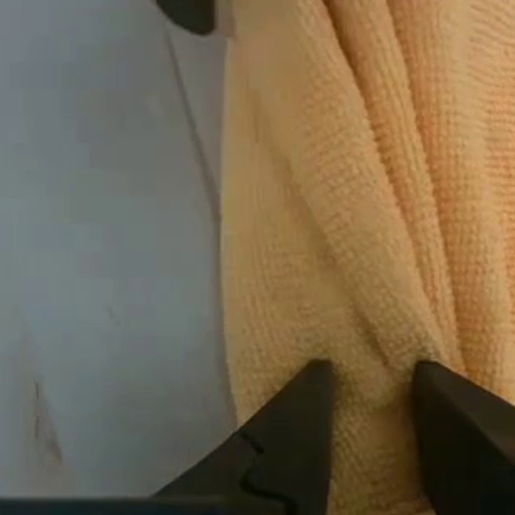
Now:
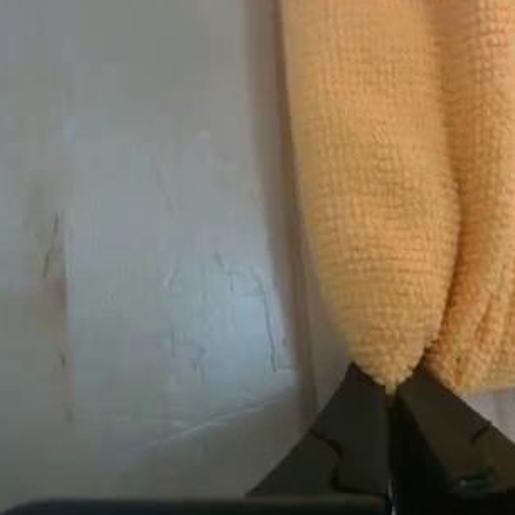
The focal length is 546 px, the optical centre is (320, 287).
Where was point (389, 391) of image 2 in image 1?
on the gripper
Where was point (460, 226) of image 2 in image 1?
[454, 284]
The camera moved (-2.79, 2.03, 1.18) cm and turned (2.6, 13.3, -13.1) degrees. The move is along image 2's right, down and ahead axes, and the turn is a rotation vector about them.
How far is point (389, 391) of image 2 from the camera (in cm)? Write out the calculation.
Same point in image 1: it moves with the camera, so can't triangulate
Estimated depth ~ 9.0 cm
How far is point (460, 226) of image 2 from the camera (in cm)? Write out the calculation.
Same point in image 1: (454, 284)
Lens distortion: small
Corrected for the turn = (454, 284) rotated by (-2.6, -13.3, 13.1) degrees = (320, 324)
Shift in x = 320 - 460 = -140 px
Pixels from centre = 320 - 320 = 0 px
Depth = (focal length * move right - pixels from centre * move ahead) / shift = (546 * (-2.79) - 0 * 1.18) / (-140) = (-1523.34 - 0) / (-140) = -1523.34 / (-140) = 10.9 cm
